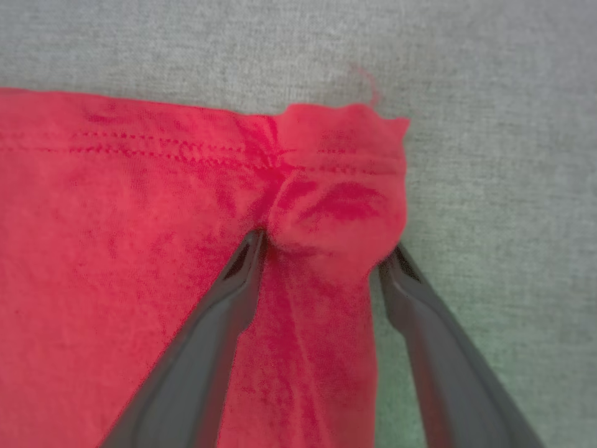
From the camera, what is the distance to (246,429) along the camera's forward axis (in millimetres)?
99

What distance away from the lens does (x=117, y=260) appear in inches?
4.28

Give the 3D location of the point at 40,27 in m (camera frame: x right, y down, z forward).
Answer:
(-0.103, -0.079, 0.120)

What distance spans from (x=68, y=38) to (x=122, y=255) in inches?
3.54

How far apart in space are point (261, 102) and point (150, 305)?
83 mm

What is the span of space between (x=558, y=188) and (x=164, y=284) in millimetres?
141

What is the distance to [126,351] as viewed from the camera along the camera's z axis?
11.0 centimetres

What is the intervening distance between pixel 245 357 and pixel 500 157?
112 millimetres

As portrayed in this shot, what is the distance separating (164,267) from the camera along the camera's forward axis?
107 mm

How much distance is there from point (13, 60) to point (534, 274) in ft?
0.703

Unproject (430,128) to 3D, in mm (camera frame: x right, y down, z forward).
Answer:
(47, -34, 104)

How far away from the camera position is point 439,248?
102 mm

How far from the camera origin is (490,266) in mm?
100

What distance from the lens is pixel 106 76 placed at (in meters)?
0.118

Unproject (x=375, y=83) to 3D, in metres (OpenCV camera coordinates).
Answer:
(0.028, -0.051, 0.107)

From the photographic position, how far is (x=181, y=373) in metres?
0.064

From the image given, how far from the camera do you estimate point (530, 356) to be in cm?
9.8
